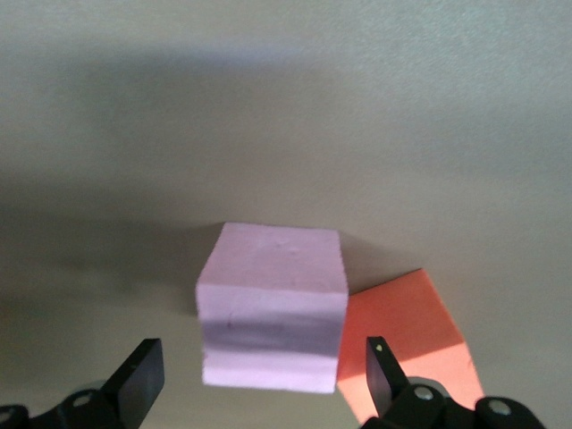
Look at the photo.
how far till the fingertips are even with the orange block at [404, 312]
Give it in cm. 1.5 centimeters
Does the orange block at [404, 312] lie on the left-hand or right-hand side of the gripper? right
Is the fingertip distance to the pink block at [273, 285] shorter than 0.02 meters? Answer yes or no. no
